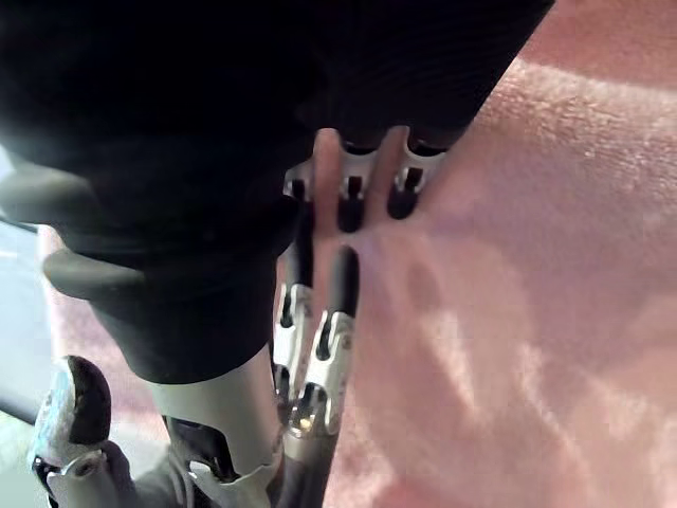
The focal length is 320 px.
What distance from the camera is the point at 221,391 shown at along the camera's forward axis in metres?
0.07

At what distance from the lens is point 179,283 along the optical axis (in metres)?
0.06

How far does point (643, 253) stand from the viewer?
0.491ft

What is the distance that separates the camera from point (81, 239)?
0.180 ft

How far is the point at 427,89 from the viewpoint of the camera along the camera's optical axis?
67 millimetres

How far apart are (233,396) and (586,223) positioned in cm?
16.9

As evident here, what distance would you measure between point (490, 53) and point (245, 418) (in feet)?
0.33

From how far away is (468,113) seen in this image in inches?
3.06

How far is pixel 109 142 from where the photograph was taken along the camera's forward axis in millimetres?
44

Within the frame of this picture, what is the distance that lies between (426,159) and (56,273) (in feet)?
0.38

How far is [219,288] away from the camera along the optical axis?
0.06 metres

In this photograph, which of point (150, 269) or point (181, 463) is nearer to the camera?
point (150, 269)

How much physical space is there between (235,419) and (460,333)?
0.13 m

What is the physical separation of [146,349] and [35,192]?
3.5 centimetres

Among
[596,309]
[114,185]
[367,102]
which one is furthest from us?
[596,309]

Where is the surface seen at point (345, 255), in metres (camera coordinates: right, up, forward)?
(0.006, 0.005, 0.142)

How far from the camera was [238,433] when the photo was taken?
0.09m

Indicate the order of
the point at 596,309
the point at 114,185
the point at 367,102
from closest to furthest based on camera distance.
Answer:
1. the point at 114,185
2. the point at 367,102
3. the point at 596,309

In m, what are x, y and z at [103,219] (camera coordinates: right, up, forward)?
(-0.036, 0.007, 0.051)

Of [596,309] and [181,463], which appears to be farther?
[596,309]

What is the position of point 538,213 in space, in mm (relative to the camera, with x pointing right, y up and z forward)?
(99, 26, 154)

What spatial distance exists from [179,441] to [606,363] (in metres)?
0.20
